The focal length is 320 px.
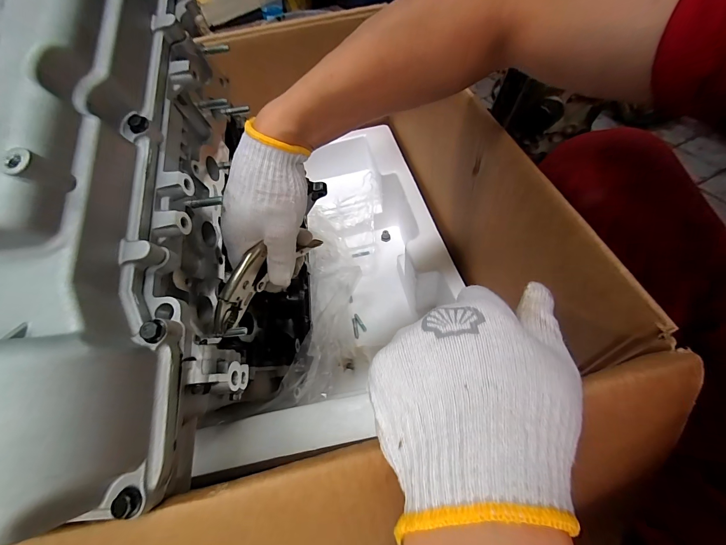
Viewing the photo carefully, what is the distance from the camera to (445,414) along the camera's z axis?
5.73 inches

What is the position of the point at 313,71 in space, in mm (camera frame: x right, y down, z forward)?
(-40, -162, 256)

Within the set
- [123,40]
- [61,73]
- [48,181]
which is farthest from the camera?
[123,40]

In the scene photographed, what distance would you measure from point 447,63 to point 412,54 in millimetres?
34

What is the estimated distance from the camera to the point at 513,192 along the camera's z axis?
0.341 metres

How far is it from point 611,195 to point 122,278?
1.308 feet

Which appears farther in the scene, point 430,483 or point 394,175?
point 394,175

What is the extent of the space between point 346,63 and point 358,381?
462 millimetres

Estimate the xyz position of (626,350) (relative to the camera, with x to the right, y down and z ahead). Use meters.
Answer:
(0.196, 0.058, 0.236)

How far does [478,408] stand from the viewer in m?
0.141

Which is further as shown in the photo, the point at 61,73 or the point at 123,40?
the point at 123,40

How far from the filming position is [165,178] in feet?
0.750

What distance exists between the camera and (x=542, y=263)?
1.002 ft

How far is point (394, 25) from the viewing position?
0.810 ft

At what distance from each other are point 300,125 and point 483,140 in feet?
0.763

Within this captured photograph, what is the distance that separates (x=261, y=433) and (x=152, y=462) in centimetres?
25.3

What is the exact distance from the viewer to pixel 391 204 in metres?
0.772

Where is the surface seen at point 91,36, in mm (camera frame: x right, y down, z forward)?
(-173, -150, 202)

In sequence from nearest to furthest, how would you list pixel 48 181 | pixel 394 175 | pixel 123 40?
pixel 48 181, pixel 123 40, pixel 394 175

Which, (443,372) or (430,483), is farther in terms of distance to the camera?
(443,372)

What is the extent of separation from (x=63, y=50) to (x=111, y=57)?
0.030 meters

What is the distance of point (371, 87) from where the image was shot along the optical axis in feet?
0.900

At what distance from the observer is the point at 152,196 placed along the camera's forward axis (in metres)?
0.226
